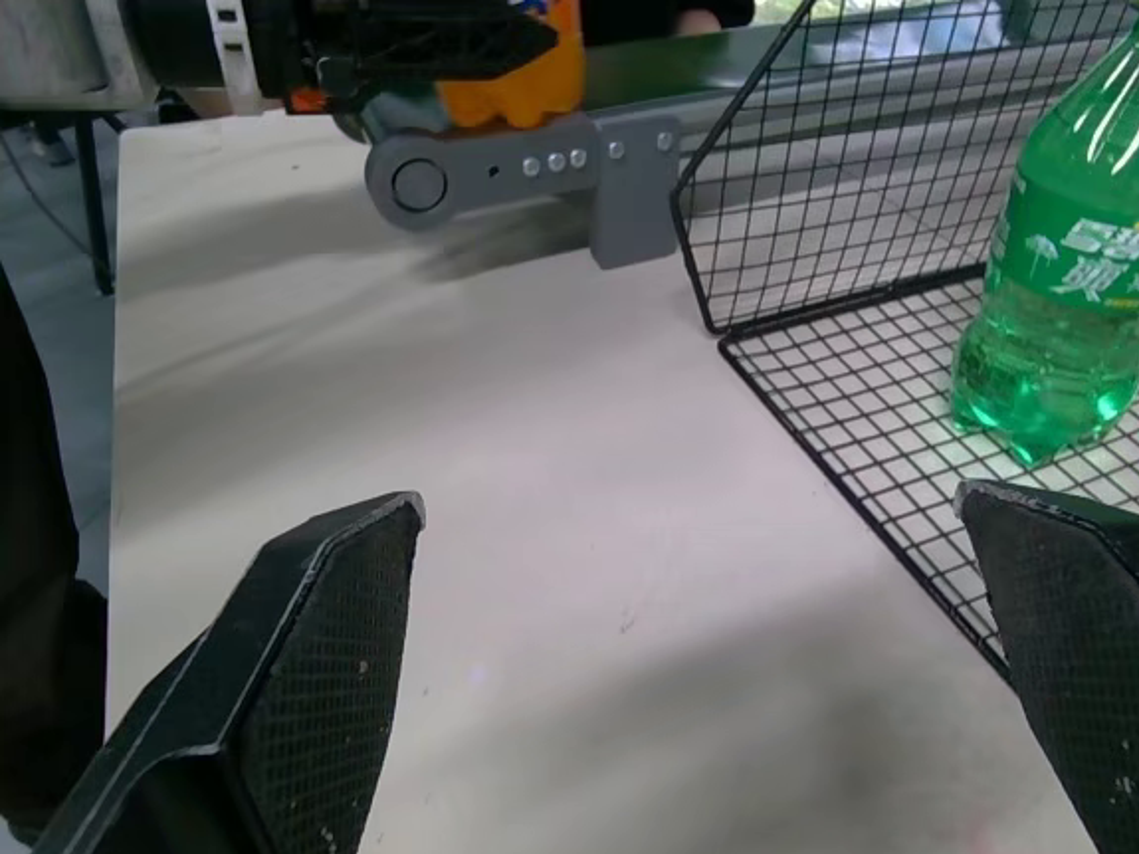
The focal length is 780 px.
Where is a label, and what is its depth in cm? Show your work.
Location: (1080, 256)
Edges: (1091, 308), (1111, 215)
Apparent size = sqrt((1111 - 1091)^2 + (308 - 215)^2) = 95 px
True size: about 2.8 cm
Depth = focal length * true size / apparent size = 780 * 2.8 / 95 = 23.0 cm
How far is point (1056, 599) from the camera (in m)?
0.08
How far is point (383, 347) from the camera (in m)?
0.32
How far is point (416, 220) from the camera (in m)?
0.31
